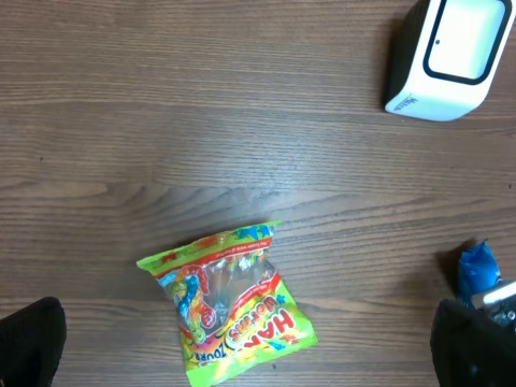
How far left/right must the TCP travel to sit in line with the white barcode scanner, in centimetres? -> right by 20.5 centimetres
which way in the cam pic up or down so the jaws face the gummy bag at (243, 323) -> down
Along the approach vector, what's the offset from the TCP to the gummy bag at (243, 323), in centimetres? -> 18.9 centimetres
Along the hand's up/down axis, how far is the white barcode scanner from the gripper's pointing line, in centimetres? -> up by 6.5 centimetres
